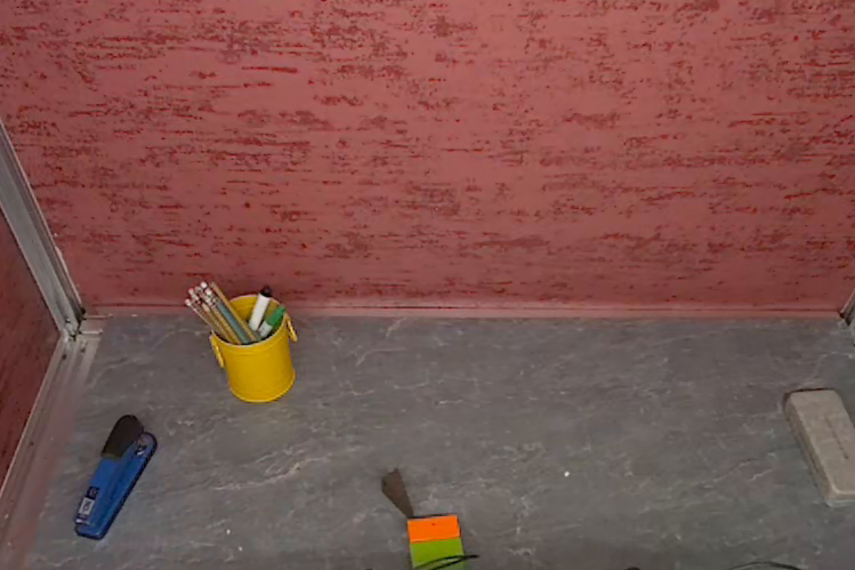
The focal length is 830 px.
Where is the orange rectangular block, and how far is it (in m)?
(429, 527), 0.977 m
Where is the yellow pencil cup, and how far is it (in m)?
(259, 371), 1.109 m
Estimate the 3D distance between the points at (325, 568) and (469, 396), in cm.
31.6
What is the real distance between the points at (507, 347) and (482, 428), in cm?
15.5
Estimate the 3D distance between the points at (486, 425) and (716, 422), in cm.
31.3
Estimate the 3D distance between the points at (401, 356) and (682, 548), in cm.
46.2
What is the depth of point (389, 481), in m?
1.028
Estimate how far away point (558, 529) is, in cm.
101.4
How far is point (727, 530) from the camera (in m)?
1.012
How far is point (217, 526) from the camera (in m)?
1.005
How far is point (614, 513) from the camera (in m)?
1.027
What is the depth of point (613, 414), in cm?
112.6
